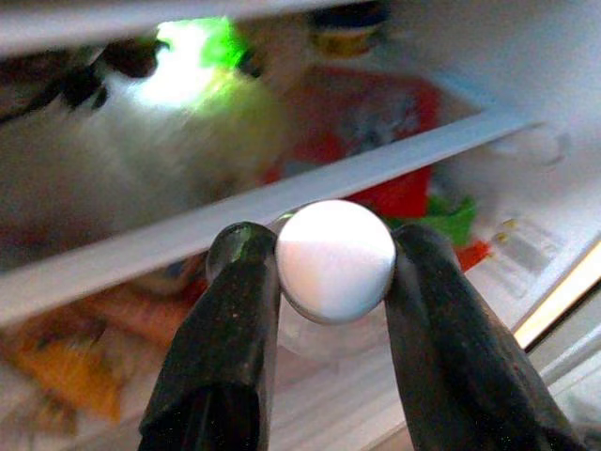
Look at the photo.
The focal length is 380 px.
| true distance the small bottle at column 336, row 260 to the surface at column 516, row 295 | 19.8 inches |
| line length the surface at column 464, row 312 to the surface at column 454, row 209 | 15.6 inches |
| which farther the surface at column 76, row 281 vs the small bottle at column 336, row 260 | The surface at column 76, row 281 |
| the surface at column 464, row 312 range from camera | 2.5 inches |
